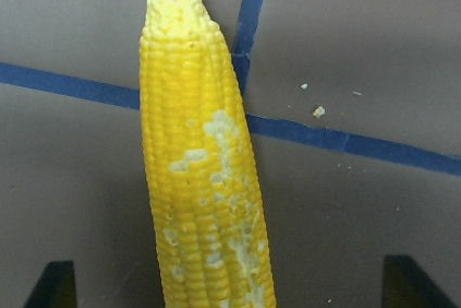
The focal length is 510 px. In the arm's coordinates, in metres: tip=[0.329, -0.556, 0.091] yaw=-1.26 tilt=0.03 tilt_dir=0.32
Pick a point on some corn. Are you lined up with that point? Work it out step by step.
Corn: pixel (211, 247)
Where the gripper would land: (216, 220)
Gap right in the picture: about -0.002 m
Gap up in the picture: about -0.011 m
Picture right, in the arm's axes = (cos(yaw), sin(yaw)) = (cos(-1.26), sin(-1.26)) = (0.306, -0.952)
Picture up, in the arm's axes = (-sin(yaw), cos(yaw)) = (0.952, 0.306)
Move = gap right * picture right + gap up * picture up = -0.002 * (0.306, -0.952) + (-0.011) * (0.952, 0.306) = (-0.011, -0.001) m
Goal = tip + move = (0.329, -0.556) + (-0.011, -0.001) = (0.318, -0.557) m
Distance to move = sqrt((-0.011)^2 + (-0.001)^2) = 0.011 m
Lined up (within 0.02 m)? 0.011 < 0.02, so yes
